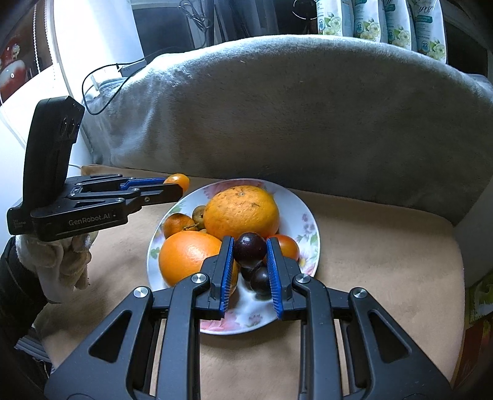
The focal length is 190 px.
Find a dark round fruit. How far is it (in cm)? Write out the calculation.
Location: (250, 246)
Endpoints: (237, 261), (261, 237)
Size in pixels = √((261 - 237)² + (261 - 237)²) = 34 px
Real size ≈ 2.2 cm
Depth = focal length × real size / size in pixels = 190 × 2.2 / 34 = 12.3 cm
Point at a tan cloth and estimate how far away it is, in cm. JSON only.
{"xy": [403, 254], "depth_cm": 14.4}
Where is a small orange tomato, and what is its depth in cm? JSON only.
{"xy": [182, 179], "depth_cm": 18.7}
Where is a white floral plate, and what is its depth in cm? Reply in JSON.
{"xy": [249, 313], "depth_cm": 13.3}
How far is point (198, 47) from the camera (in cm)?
74.3
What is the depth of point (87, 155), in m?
0.414
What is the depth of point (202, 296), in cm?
7.0
